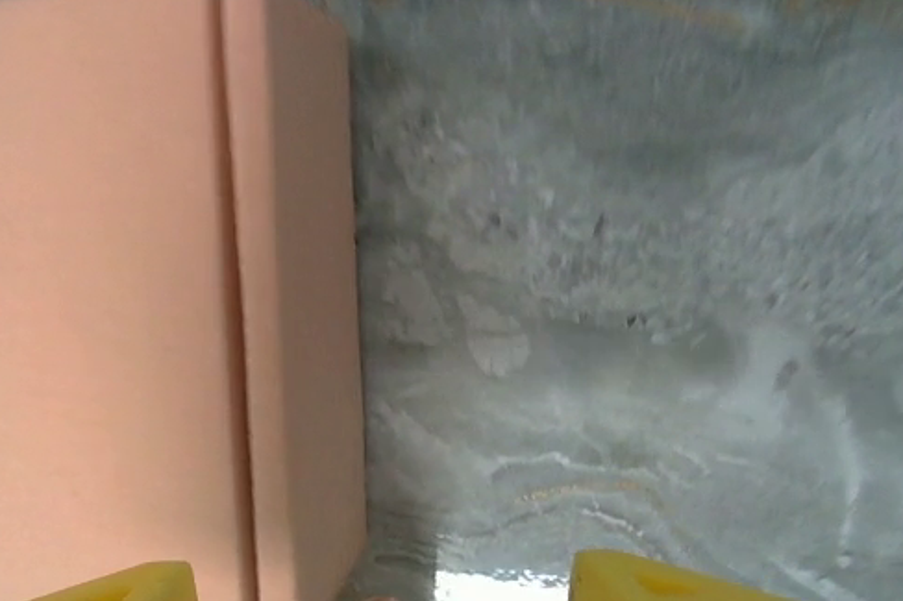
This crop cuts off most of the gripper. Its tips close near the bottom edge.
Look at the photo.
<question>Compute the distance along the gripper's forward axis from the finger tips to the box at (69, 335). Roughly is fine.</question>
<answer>In the gripper's forward direction, the gap from the tips to the box at (69, 335) measures 3 centimeters.</answer>
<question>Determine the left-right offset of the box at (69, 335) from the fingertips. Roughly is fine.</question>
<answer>The left-right offset of the box at (69, 335) with respect to the end effector is 5 centimeters to the left.</answer>
